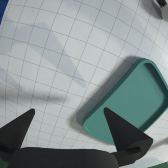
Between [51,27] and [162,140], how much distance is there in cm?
43.5

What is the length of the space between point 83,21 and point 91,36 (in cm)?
2.2

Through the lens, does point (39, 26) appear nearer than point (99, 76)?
Yes

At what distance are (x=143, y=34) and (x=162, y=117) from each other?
0.668 ft

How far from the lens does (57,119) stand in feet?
0.58

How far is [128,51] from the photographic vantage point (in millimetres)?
144

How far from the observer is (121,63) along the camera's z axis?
0.490 feet

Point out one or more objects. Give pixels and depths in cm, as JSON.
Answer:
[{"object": "tray", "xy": [131, 100], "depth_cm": 17.3}, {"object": "bulb", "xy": [167, 11], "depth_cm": 10.4}]

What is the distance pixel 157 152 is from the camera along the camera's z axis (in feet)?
0.98

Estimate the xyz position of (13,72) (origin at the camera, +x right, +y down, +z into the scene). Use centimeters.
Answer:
(-10.6, -1.8, 13.7)

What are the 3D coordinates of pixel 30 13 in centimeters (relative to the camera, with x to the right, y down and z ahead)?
(-7.0, -9.5, 10.9)

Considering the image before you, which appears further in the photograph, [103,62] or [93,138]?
[93,138]

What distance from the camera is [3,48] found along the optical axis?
12.1 centimetres

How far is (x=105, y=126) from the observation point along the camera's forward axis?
0.19 metres

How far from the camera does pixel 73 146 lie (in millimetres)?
210

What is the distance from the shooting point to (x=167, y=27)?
0.433 feet

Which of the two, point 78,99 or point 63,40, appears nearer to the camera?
point 63,40

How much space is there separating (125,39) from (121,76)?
0.06 meters
